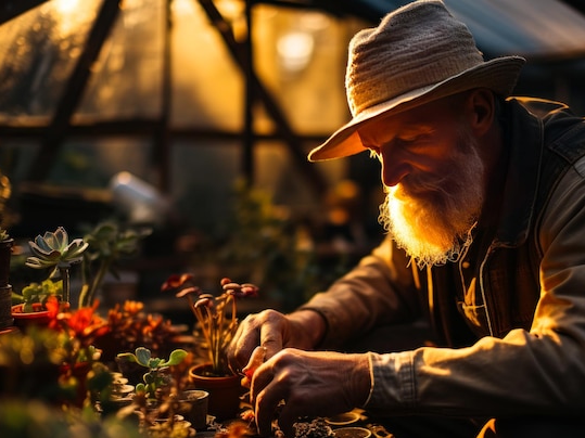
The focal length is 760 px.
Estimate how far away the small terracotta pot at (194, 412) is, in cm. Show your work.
Endpoints: (196, 389), (196, 430)
Actual size ≈ 12.0 cm
Apparent size = 430 - 389 = 41 px
Depth = focal length × actual size / apparent size = 760 × 12.0 / 41 = 222.4 cm
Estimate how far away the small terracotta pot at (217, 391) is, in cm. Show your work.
Endpoints: (212, 365), (212, 415)
Actual size ≈ 15.8 cm
Apparent size = 415 - 365 = 50 px
Depth = focal length × actual size / apparent size = 760 × 15.8 / 50 = 240.2 cm
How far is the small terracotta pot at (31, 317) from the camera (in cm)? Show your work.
Endpoints: (12, 316), (50, 316)
Actual size ≈ 10.7 cm
Apparent size = 50 - 12 = 38 px
Depth = focal length × actual size / apparent size = 760 × 10.7 / 38 = 214.0 cm
